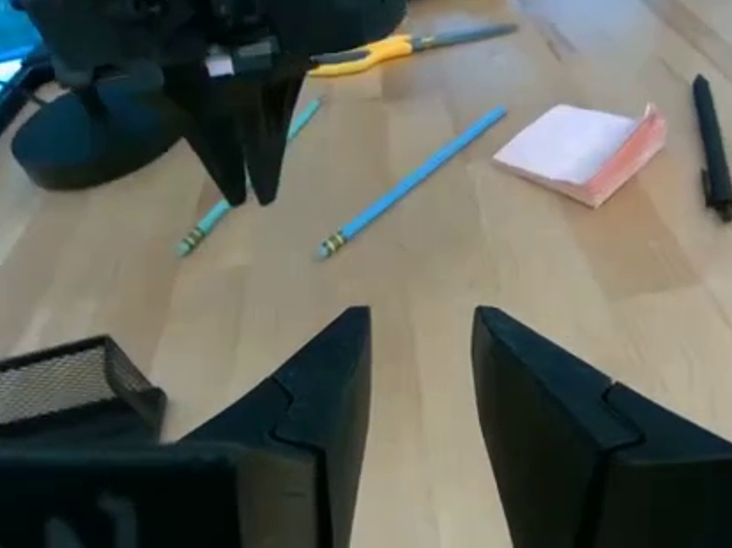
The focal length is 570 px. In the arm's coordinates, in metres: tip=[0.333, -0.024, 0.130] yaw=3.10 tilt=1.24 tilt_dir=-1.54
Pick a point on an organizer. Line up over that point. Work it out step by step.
Organizer: pixel (15, 393)
Spot straight below the gripper: below the image
Offset right in the image ≈ -0.224 m
Offset up in the image ≈ 0.103 m
Image right, in the arm's axes = (cos(yaw), sin(yaw)) = (cos(3.10), sin(3.10)) = (-0.999, 0.042)
Image up, in the arm's axes = (-sin(yaw), cos(yaw)) = (-0.042, -0.999)
Move = offset right × image right + offset up × image up = -0.224 × (-0.999, 0.042) + 0.103 × (-0.042, -0.999) = (0.219, -0.112) m
Goal = tip + move = (0.333, -0.024) + (0.219, -0.112) = (0.552, -0.136) m
Distance to move = √(0.219² + (-0.112)²) = 0.246 m
Lined up to begin with (within 0.02 m)? 0.246 ≥ 0.02, so no
